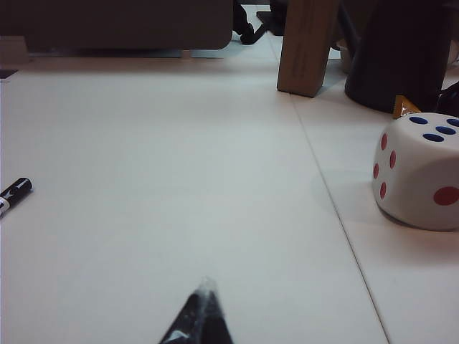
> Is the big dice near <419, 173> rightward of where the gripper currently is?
yes
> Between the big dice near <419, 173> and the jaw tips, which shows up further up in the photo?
The big dice near <419, 173> is further up in the photo.
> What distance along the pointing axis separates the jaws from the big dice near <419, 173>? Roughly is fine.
Still 17 centimeters.
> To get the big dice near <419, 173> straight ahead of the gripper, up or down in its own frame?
You'd move down.
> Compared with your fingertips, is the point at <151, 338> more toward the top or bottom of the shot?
The point at <151, 338> is nearer the bottom of the shot than the fingertips.
